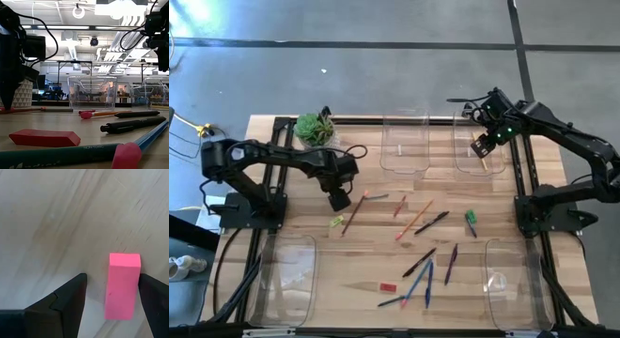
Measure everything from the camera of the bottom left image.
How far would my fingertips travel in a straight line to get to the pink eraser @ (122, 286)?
10 millimetres

